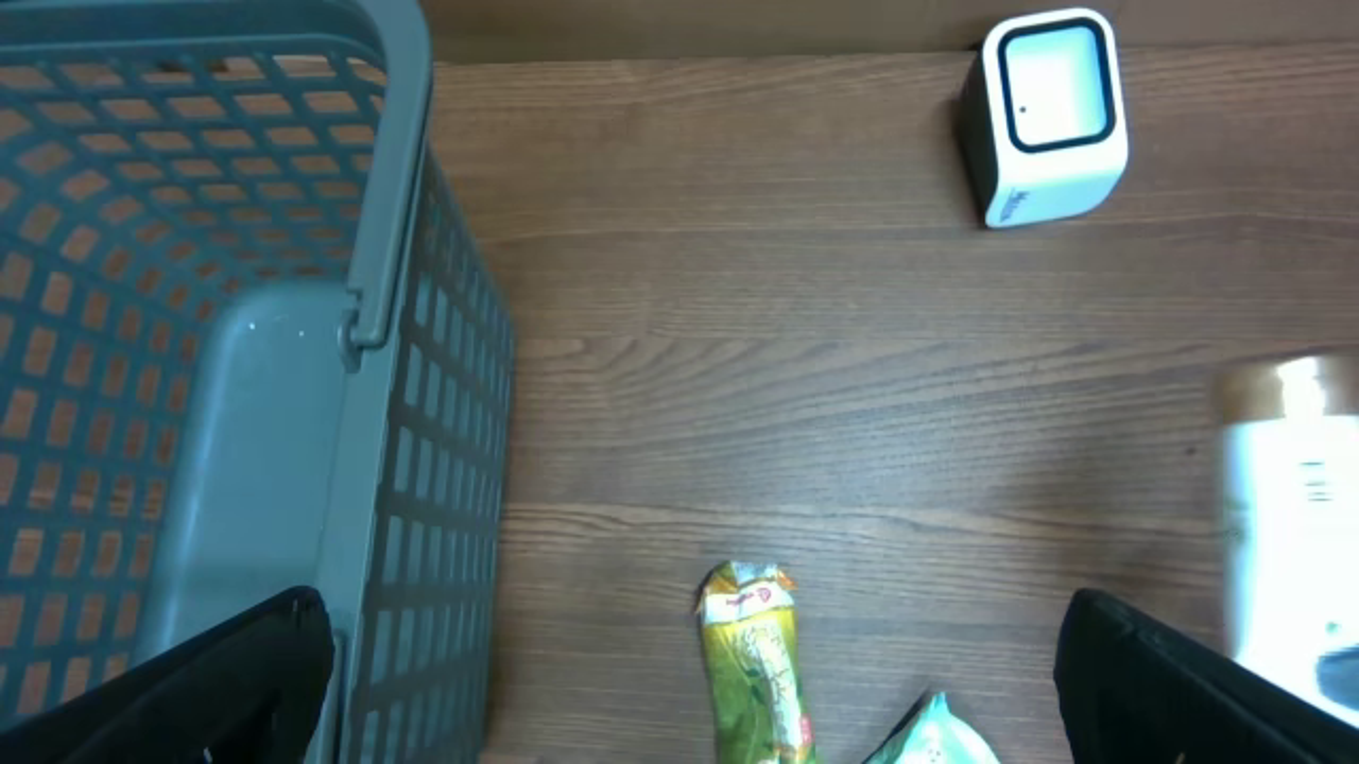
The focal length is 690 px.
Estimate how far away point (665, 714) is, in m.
0.444
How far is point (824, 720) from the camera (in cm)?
43.5
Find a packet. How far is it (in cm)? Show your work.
Location: (744, 597)
Opposite edges: (708, 671), (794, 659)
Span in the image = sqrt((794 - 708)**2 + (671 - 659)**2) = 87 px
Physical span ~ 5.6 cm
Depth = focal length * physical span / span in the image = 690 * 5.6 / 87 = 44.4 cm
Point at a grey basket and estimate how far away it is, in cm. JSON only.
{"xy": [257, 338], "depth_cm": 52.8}
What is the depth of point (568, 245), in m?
0.546
